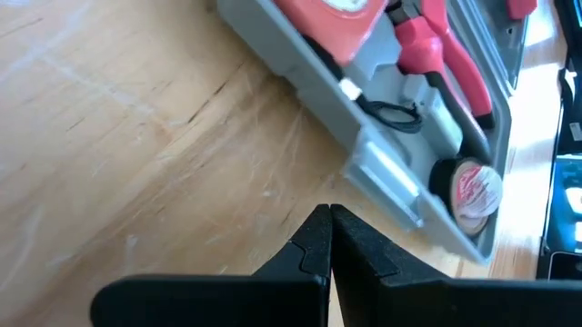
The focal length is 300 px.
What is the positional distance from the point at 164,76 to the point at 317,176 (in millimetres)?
66

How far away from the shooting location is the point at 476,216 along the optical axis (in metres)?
0.17

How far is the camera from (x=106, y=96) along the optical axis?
0.247 ft

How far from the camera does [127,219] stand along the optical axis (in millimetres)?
76

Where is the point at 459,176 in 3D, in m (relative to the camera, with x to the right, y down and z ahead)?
(0.093, 0.006, 0.164)

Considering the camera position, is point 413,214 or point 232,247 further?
point 413,214

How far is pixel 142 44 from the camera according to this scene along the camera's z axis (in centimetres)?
8.3

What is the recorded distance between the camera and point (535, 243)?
0.965ft

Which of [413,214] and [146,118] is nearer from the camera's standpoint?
[146,118]

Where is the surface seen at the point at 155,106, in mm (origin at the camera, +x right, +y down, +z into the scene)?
(-39, -17, 84)

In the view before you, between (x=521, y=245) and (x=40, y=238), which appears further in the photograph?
(x=521, y=245)

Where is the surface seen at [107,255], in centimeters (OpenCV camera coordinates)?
(-4.7, 2.3, 7.4)

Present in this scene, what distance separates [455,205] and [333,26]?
0.371 ft

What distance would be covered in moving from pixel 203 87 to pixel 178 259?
0.170 ft

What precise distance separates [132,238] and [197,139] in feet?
0.11

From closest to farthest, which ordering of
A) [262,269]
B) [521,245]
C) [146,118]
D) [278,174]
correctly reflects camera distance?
[262,269] < [146,118] < [278,174] < [521,245]

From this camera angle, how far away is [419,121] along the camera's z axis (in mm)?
152

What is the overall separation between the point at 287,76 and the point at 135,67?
0.05m

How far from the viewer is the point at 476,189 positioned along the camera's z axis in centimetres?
16.7

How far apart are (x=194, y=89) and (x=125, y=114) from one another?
0.072 feet

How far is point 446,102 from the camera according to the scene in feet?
0.55

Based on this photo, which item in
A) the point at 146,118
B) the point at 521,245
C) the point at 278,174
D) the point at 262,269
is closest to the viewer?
the point at 262,269

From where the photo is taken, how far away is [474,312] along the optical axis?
0.113 feet
